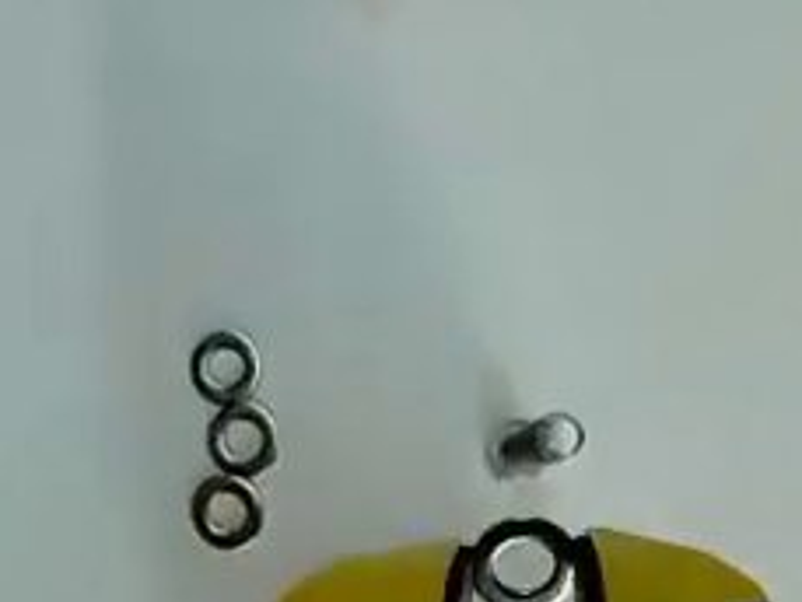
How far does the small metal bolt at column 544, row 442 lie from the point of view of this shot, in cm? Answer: About 18.2 cm
